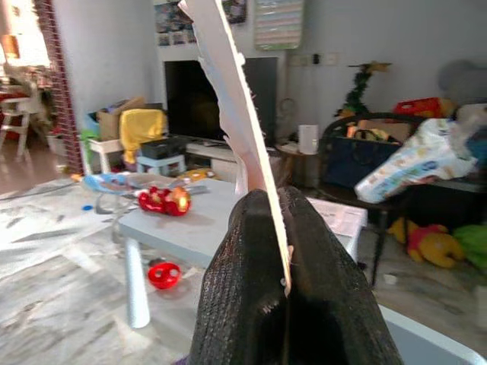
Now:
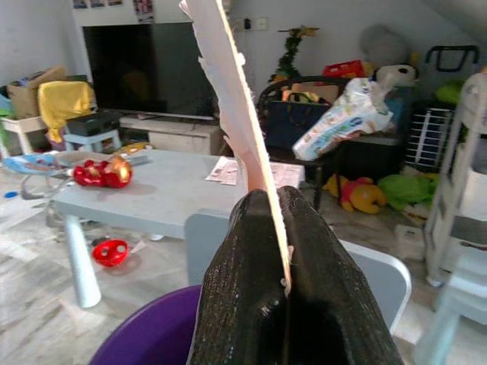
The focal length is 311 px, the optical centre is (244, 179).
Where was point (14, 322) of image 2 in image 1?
[73, 331]
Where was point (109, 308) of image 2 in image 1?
[155, 332]
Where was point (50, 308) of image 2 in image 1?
[104, 322]
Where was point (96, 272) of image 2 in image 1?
[148, 293]
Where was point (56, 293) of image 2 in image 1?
[111, 308]
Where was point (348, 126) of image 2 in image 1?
[420, 170]
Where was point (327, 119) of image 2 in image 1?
[396, 161]
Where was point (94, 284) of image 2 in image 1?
[145, 306]
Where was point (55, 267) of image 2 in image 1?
[113, 282]
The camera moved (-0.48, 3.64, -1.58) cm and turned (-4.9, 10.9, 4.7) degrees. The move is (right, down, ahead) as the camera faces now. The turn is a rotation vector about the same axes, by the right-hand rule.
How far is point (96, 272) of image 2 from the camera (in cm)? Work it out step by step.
In image 1: (148, 293)
Lens distortion: small
Corrected for the turn = (148, 293) rotated by (4.9, -10.9, -4.7) degrees = (92, 281)
Shift in y = 281 - 272 = 9 px, too small to triangulate
Depth by eye ~ 134.2 cm
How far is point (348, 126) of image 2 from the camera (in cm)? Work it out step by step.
In image 1: (420, 170)
Lens distortion: small
Corrected for the turn = (420, 170) rotated by (4.9, -10.9, -4.7) degrees = (347, 134)
Shift in y = 134 - 126 = 8 px, too small to triangulate
Depth by eye ~ 132.2 cm
